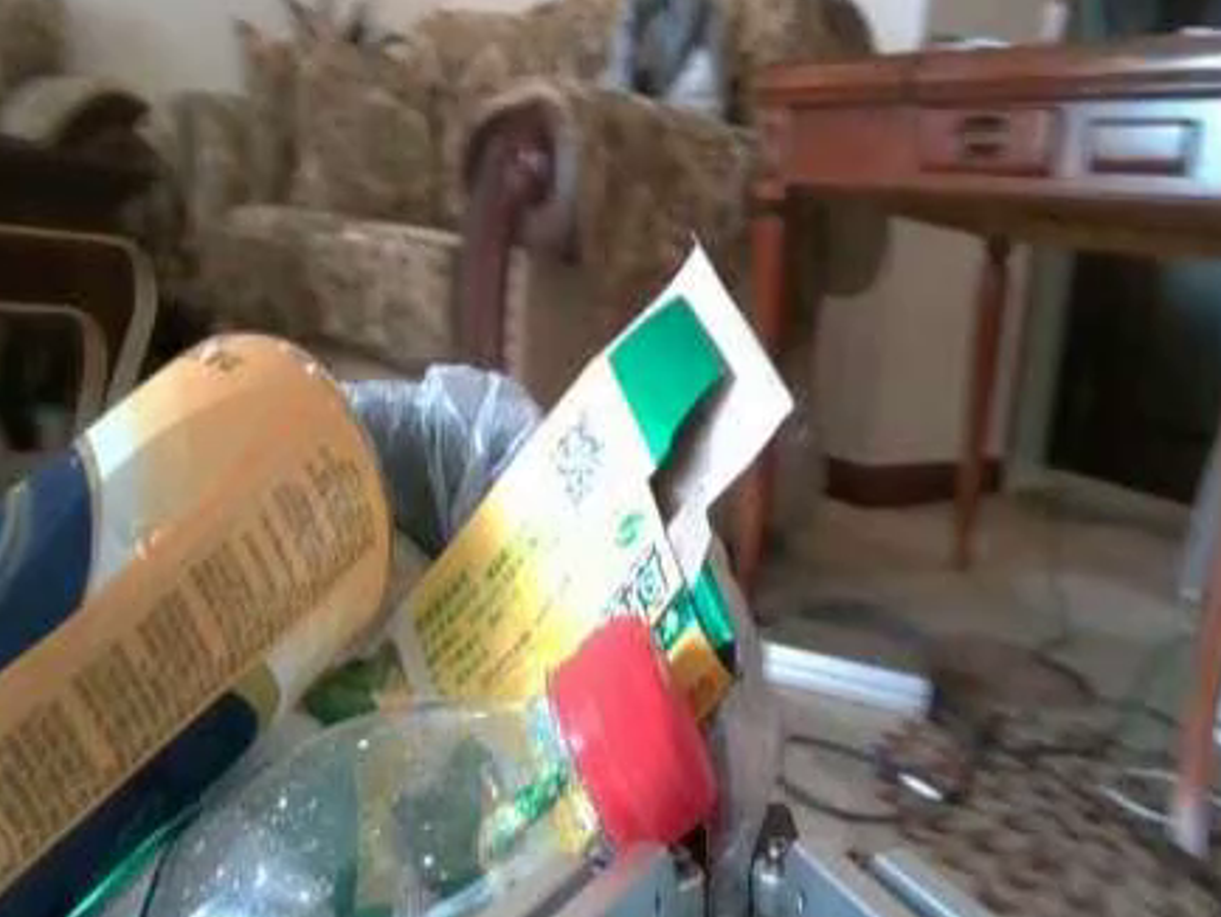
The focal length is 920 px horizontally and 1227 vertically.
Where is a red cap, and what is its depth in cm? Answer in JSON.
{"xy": [634, 738], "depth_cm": 15.8}
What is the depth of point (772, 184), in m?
1.577
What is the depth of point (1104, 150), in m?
1.172
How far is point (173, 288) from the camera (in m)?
2.492
